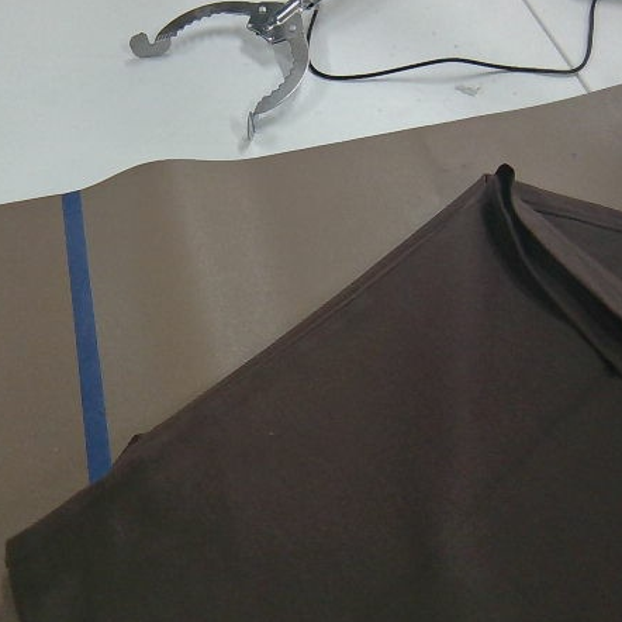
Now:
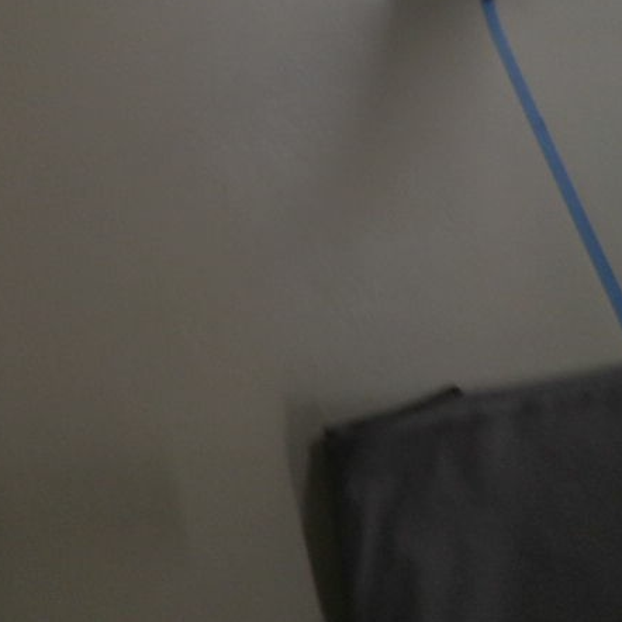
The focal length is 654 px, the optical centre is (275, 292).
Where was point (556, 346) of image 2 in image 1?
out of view
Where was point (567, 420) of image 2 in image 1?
out of view
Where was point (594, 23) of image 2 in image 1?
out of view
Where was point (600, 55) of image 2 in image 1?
out of view
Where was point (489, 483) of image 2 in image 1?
out of view
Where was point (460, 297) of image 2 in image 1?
out of view
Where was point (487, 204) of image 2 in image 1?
out of view
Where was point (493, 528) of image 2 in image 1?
out of view
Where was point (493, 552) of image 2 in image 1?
out of view
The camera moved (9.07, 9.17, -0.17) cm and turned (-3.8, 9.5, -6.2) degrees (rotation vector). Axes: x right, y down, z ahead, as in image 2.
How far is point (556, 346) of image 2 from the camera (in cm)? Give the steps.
Match in image 1: out of view, so can't triangulate
Depth by eye: about 30.9 cm
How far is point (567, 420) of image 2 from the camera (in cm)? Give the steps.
Match in image 1: out of view, so can't triangulate
Depth by eye: about 29.2 cm
